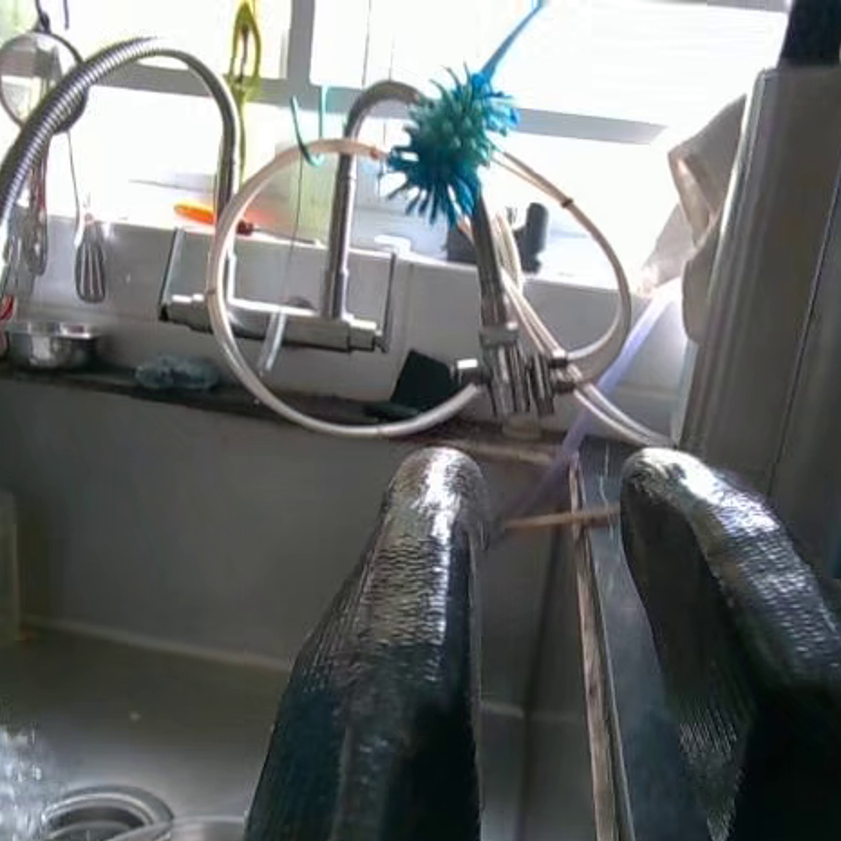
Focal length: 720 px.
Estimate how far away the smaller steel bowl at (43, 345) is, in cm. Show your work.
Real size ~ 7.1 cm
Edges: (8, 345), (94, 345)
Size in the image = 94 - 8 = 86 px
Depth = focal length * real size / size in the image = 720 * 7.1 / 86 = 59.4 cm
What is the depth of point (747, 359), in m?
0.34
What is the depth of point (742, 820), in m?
0.06
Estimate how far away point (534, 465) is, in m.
0.56
